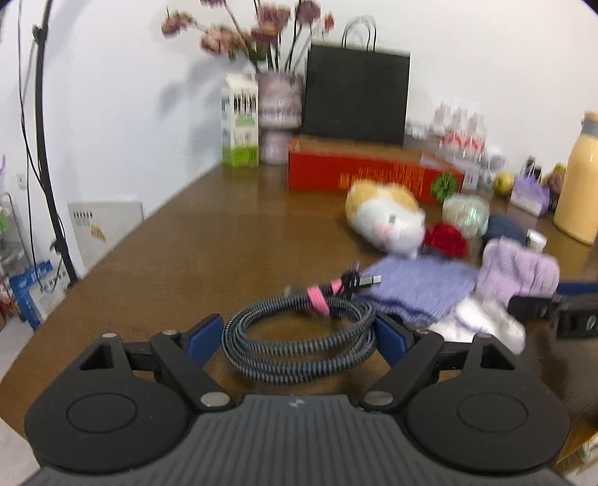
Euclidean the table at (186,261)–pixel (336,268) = 151 mm
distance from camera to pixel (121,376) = 59 mm
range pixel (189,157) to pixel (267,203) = 526 mm
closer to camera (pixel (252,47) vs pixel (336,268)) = Pixel (336,268)
